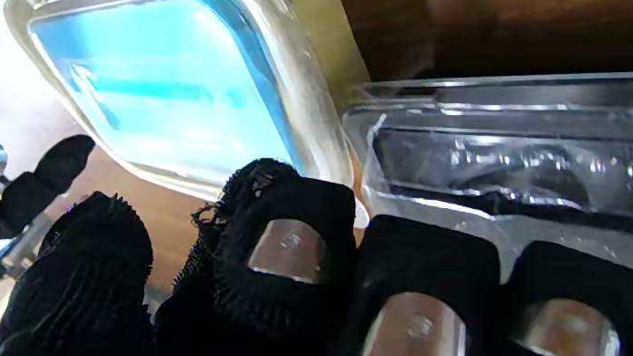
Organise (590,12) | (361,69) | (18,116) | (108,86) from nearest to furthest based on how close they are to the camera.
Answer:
(590,12)
(361,69)
(108,86)
(18,116)

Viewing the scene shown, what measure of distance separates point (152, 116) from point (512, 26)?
0.142 meters

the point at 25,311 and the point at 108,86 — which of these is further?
the point at 108,86

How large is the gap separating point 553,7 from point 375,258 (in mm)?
88

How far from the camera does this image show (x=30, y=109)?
45.4 cm

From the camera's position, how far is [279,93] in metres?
0.151

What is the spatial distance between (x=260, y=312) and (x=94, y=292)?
1.37 inches

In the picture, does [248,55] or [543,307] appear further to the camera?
[248,55]

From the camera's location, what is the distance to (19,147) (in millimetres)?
592

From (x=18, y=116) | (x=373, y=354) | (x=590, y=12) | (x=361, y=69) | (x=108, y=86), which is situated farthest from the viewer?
(x=18, y=116)

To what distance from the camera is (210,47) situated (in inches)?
6.13

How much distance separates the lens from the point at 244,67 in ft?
0.498

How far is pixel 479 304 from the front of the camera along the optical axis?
0.321ft

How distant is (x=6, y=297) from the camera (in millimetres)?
772

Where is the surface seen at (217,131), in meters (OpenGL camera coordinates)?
(-0.039, 0.018, -0.189)

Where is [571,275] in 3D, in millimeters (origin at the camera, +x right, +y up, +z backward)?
(46, -17, -101)

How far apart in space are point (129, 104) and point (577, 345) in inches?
7.39

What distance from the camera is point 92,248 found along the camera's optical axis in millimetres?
108

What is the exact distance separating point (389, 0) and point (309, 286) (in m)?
0.103

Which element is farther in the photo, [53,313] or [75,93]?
[75,93]

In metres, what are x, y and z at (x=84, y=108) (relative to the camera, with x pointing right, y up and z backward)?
(-0.120, 0.036, -0.241)

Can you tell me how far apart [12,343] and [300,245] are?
0.058 meters

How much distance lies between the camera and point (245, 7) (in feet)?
0.437
